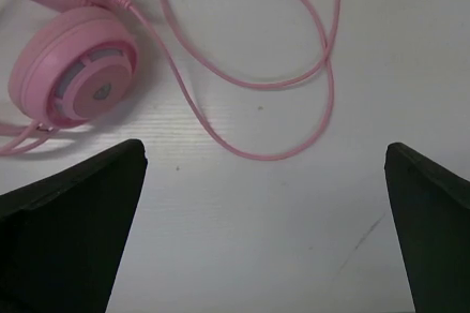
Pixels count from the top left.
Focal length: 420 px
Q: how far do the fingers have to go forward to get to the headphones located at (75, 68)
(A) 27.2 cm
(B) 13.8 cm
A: (B) 13.8 cm
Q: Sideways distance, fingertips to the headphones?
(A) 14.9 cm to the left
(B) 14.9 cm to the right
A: (A) 14.9 cm to the left
